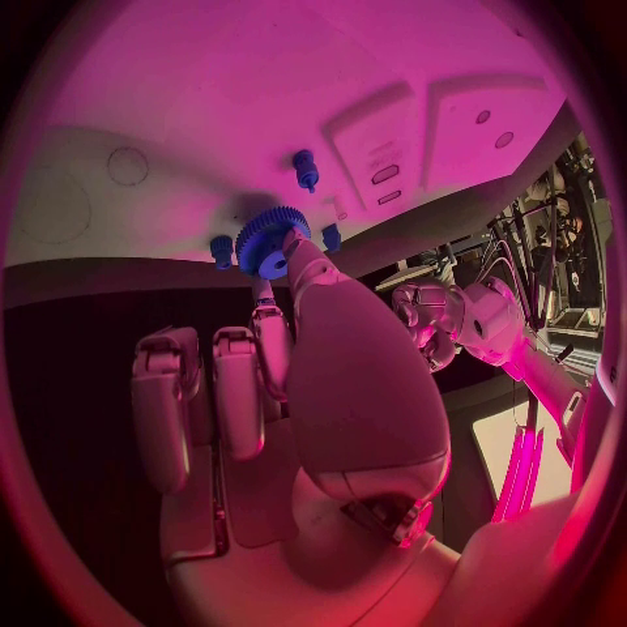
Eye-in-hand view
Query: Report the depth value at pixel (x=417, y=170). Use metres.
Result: Roughly 0.115 metres from the viewpoint.
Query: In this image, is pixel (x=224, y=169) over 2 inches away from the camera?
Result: Yes.
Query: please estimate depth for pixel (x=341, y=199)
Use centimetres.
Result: 14.4 centimetres.
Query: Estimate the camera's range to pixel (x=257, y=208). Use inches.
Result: Its depth is about 5.0 inches.
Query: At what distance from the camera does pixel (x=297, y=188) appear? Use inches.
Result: Roughly 4.8 inches from the viewpoint.
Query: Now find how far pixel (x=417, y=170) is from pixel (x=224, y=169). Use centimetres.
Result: 14.9 centimetres or so.
